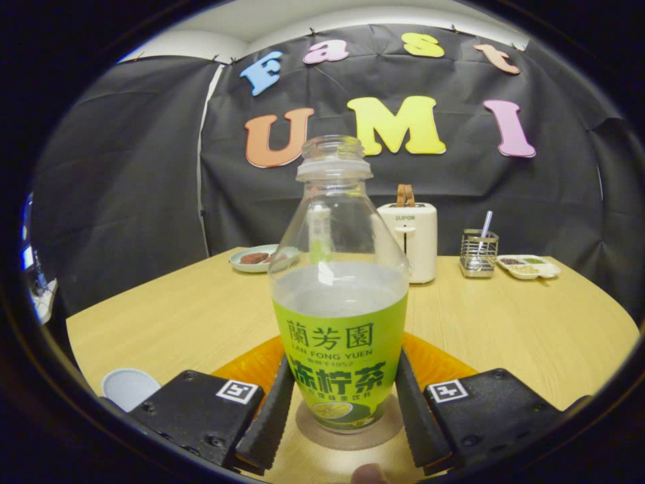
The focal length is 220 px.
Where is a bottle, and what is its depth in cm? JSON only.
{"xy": [338, 267], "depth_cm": 8.4}
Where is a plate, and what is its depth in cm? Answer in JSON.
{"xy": [530, 263], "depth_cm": 42.9}
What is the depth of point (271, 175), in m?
0.764
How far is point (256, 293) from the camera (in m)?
0.412
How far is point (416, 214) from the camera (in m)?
0.398
